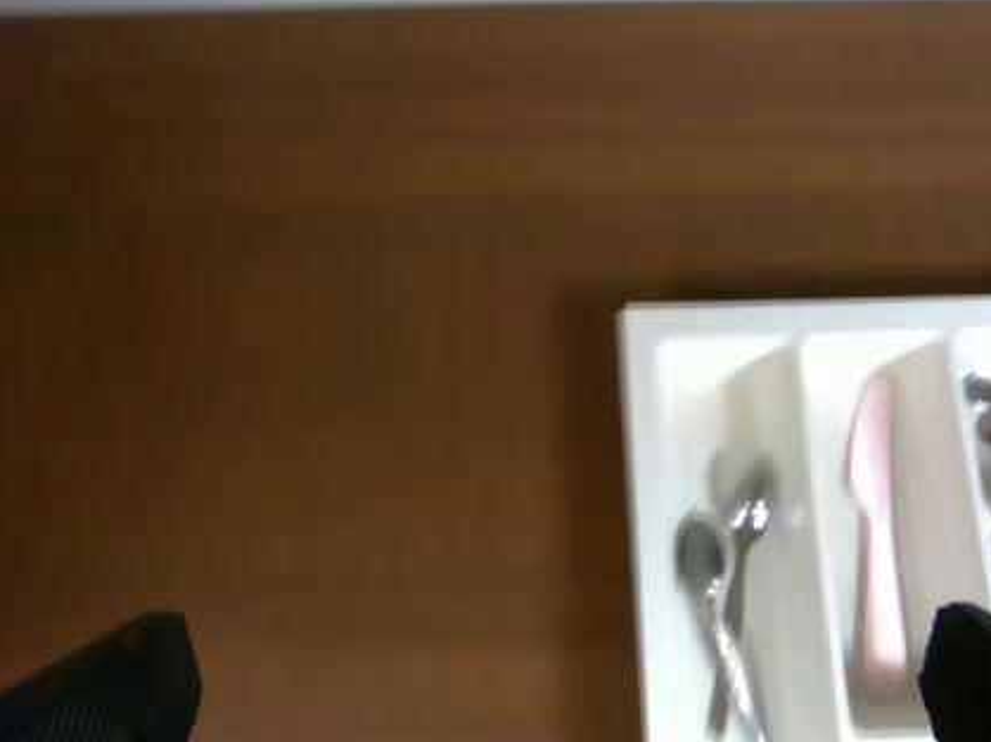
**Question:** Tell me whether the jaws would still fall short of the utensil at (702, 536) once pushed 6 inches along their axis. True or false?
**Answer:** True.

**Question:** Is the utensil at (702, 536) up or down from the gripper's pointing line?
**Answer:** Down.

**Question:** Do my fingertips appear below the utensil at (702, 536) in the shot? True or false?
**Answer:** True.

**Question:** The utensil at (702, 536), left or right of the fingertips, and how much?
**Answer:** Right 0.075 meters.

